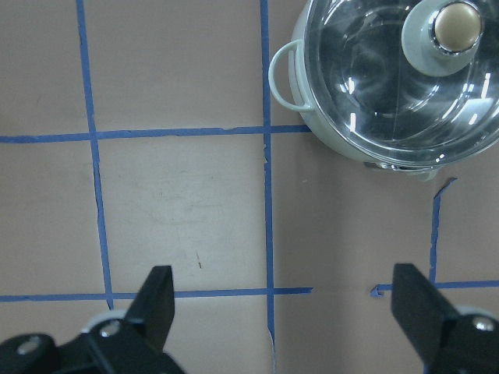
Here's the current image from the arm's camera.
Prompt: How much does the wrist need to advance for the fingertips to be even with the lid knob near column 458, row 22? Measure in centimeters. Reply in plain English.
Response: The along-axis distance from the fingertips to the lid knob near column 458, row 22 works out to 16.8 centimeters.

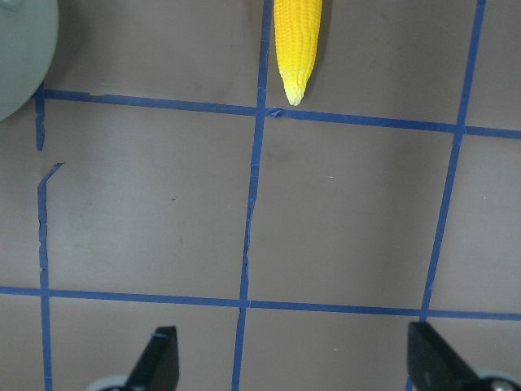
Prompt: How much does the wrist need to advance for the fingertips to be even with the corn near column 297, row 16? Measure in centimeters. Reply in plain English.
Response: The along-axis distance from the fingertips to the corn near column 297, row 16 works out to 23.3 centimeters.

